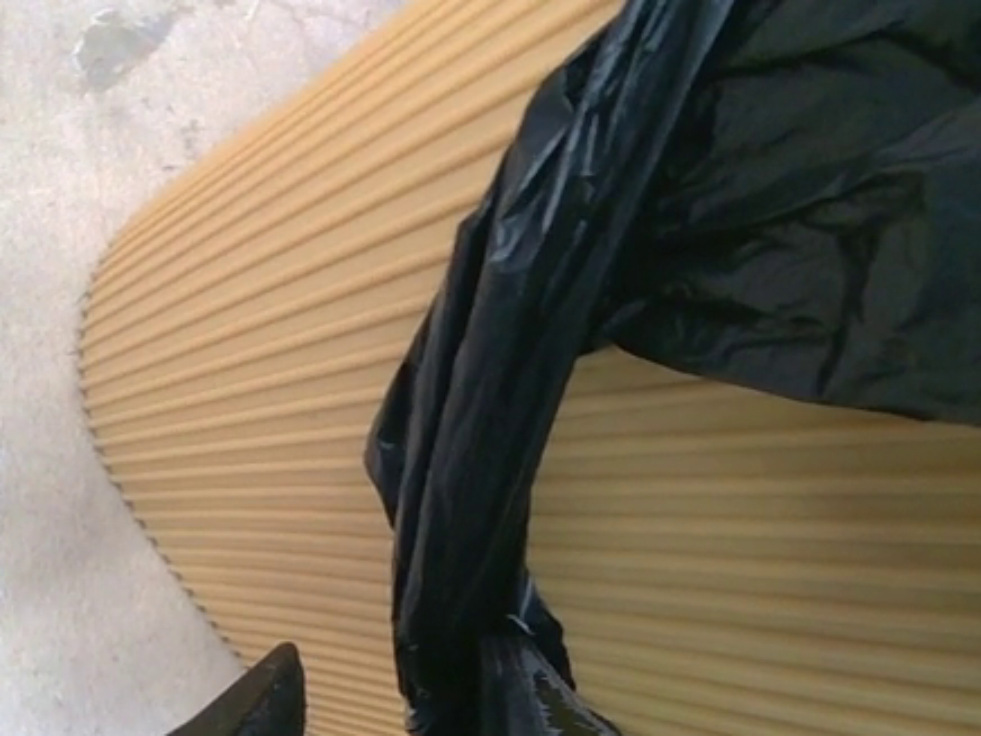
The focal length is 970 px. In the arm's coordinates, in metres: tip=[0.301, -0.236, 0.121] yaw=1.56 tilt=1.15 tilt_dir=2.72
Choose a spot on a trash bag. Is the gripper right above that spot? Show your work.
Trash bag: pixel (856, 149)
Going straight down, the gripper lands at: (111, 645)
Offset right in the image ~ -0.013 m (measured in the arm's xy plane; from this camera angle, the point appears right of the landing spot)
Offset up in the image ~ 0.047 m
Image right, in the arm's axes = (cos(yaw), sin(yaw)) = (cos(1.56), sin(1.56)) = (0.011, 1.000)
Image up, in the arm's axes = (-sin(yaw), cos(yaw)) = (-1.000, 0.011)
Move = offset right * image right + offset up * image up = -0.013 * (0.011, 1.000) + 0.047 * (-1.000, 0.011) = (-0.047, -0.012) m
New position = tip + move = (0.301, -0.236) + (-0.047, -0.012) = (0.254, -0.248) m
Distance to move = sqrt((-0.047)**2 + (-0.012)**2) = 0.049 m
Lined up (within 0.02 m)? 0.049 >= 0.02, so no
